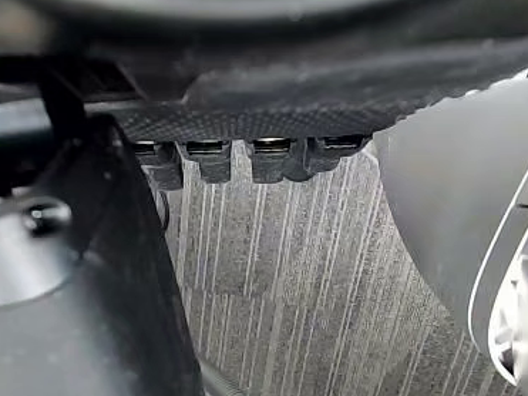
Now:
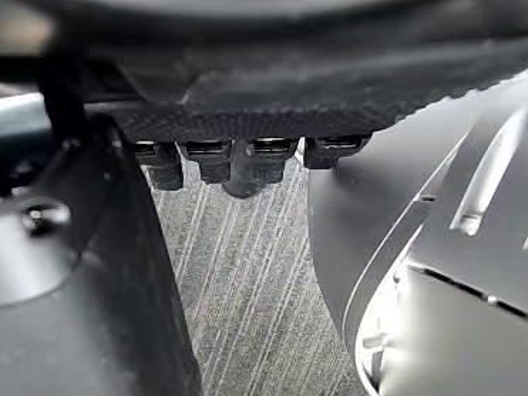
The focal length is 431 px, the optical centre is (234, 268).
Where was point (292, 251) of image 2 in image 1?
[360, 221]
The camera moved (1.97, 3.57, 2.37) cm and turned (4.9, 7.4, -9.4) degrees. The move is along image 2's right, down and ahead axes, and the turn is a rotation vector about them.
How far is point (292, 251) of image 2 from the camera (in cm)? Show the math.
Match in image 1: (360, 221)
Lens distortion: small
Without the rotation = (360, 221) rotated by (-4.9, -7.4, 9.4) degrees = (304, 275)
Parallax in y = 275 - 251 = 24 px
Pixels from centre = 275 - 268 = 7 px
Depth = (focal length · move down - pixels from centre · move ahead) / parallax = (431 · 3.57 - 7 · 2.37) / 24 = (1538.67 - 16.59) / 24 = 1522.08 / 24 = 63.4 cm
